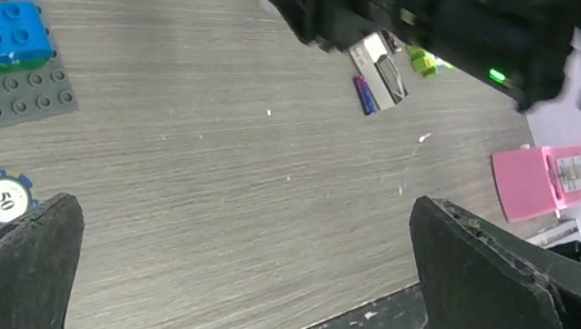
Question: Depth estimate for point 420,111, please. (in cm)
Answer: 67.2 centimetres.

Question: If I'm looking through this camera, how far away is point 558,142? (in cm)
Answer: 85.6 centimetres.

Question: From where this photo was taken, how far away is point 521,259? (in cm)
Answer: 9.9 centimetres.

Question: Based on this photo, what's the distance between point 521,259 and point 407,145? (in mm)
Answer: 548 millimetres.

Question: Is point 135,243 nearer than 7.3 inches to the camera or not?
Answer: No.

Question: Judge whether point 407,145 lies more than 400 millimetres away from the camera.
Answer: Yes.

